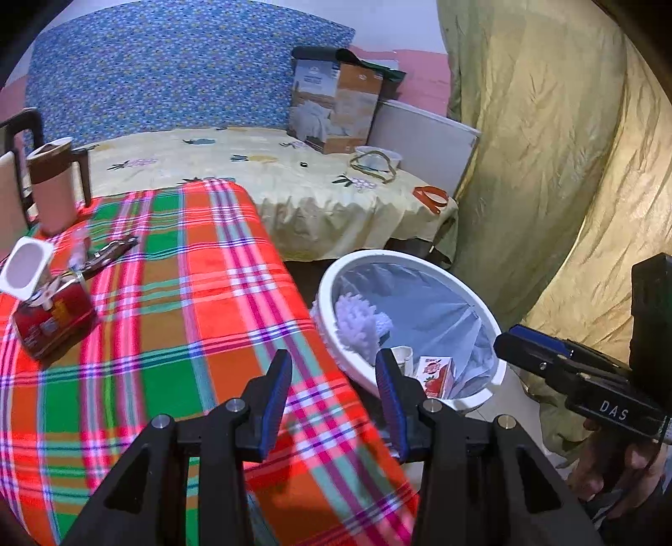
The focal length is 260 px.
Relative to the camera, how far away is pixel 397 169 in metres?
1.172

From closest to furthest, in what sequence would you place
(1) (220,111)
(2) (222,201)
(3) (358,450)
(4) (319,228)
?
(3) (358,450), (2) (222,201), (4) (319,228), (1) (220,111)

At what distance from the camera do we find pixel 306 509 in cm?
11.5

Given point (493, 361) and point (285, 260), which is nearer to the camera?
point (493, 361)

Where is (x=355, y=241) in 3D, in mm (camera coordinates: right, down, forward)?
(69, -146, 782)

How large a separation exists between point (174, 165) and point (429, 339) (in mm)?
875

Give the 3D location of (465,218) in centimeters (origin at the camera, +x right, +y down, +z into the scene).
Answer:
(57.3, -30.7, 97.9)

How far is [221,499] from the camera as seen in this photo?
0.041 meters

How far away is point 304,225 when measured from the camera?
2.157ft

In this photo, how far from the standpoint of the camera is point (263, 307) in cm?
23.0

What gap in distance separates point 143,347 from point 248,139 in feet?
3.994

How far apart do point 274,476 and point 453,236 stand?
3.717 ft

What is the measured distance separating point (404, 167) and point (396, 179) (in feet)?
0.815

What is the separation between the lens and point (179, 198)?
342mm

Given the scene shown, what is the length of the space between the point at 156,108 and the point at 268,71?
0.635 m

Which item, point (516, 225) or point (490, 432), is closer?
point (490, 432)

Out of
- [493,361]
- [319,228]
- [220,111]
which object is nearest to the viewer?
[493,361]

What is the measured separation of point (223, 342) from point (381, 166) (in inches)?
44.79

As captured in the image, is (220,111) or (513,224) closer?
(513,224)

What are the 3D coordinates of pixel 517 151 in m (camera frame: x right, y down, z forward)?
(0.692, -0.517, 0.680)

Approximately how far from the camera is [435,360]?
328mm

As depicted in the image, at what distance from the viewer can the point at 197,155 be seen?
2.531 ft

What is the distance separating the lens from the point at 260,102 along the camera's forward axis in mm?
1136
